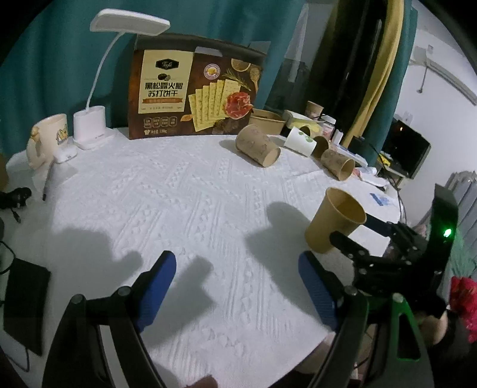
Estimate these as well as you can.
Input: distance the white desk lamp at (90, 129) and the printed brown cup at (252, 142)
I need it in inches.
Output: ~15.6 inches
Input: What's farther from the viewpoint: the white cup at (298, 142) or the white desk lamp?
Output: the white cup
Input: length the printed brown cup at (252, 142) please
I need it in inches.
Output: ~4.1 inches
